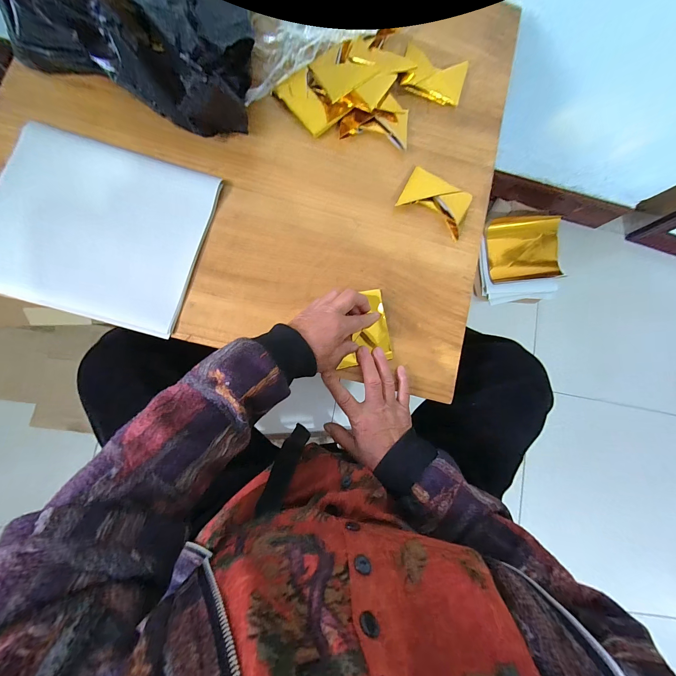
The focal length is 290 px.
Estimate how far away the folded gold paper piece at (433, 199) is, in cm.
40.9
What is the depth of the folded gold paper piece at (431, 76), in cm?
43.0
